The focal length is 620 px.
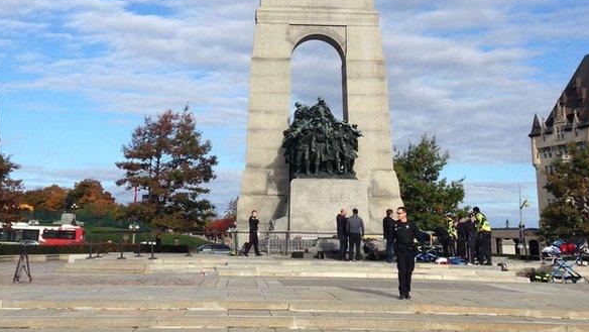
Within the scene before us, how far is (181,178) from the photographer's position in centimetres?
3861

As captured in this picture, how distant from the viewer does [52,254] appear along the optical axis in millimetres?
36880

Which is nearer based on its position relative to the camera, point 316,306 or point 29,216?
point 316,306

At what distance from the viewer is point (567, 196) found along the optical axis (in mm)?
46989

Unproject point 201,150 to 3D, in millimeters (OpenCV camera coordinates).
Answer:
(-6105, -990, 40435)

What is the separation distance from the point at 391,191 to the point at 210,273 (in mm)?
11516

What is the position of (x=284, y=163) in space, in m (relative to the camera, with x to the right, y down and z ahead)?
(-0.41, -0.09, 26.55)

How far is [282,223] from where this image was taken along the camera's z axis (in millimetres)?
23829

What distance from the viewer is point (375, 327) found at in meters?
8.96

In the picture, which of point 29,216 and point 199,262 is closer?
point 199,262

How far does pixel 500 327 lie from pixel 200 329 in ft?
14.3

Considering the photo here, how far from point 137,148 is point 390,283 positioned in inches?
1128

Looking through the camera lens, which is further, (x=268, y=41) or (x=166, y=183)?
(x=166, y=183)

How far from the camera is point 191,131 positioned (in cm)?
4085

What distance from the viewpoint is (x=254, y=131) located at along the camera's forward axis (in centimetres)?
2685

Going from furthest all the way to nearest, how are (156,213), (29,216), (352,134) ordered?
(29,216)
(156,213)
(352,134)

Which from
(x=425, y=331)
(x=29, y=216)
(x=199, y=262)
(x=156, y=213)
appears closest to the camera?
(x=425, y=331)

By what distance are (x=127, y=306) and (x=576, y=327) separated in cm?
686

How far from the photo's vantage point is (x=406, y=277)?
11233mm

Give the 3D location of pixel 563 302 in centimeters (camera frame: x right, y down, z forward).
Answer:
(511, 259, 1174)

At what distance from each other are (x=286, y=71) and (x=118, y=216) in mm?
18400

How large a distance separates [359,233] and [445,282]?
3305mm

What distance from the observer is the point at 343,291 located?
40.7 feet
